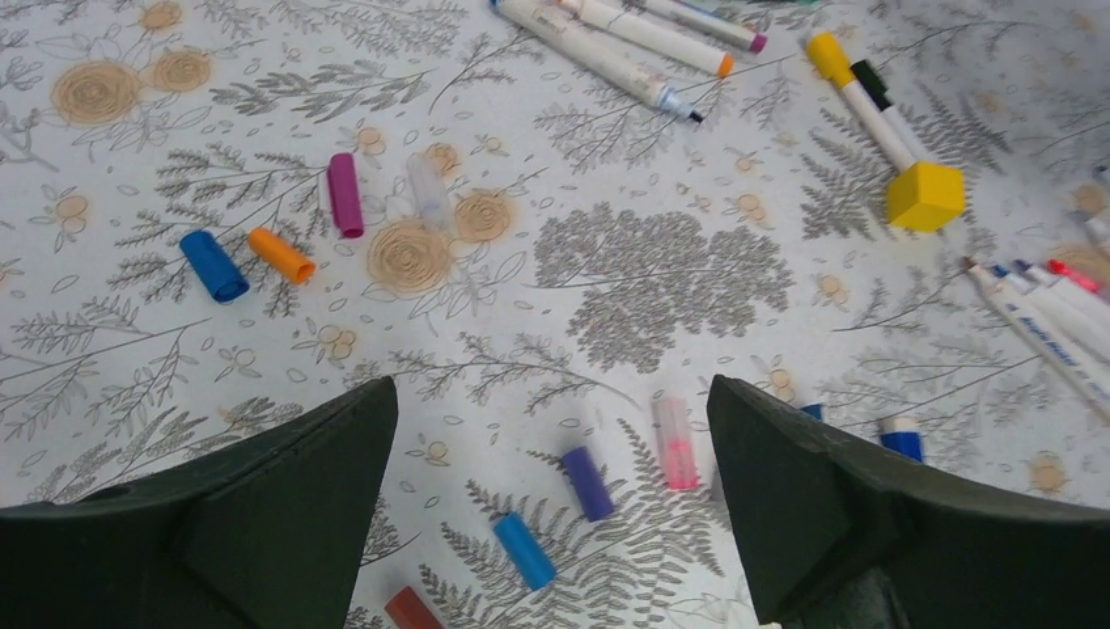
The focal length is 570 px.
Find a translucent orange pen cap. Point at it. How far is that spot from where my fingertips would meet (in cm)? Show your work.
Where the fingertips would meet: at (549, 391), depth ≈ 14.9 cm
Translucent orange pen cap: at (271, 248), depth ≈ 25.5 cm
Forward = object depth - fingertip depth = 25.5 - 14.9 = 10.6 cm
Right of the fingertips ≈ -12.8 cm
Down from the fingertips ≈ -5.2 cm
Straight-line distance = √(forward² + right² + down²) = √(10.6² + (-12.8)² + (-5.2)²) = 17.4 cm
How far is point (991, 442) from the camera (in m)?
0.27
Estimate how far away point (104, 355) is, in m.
0.24
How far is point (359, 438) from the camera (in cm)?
12.5
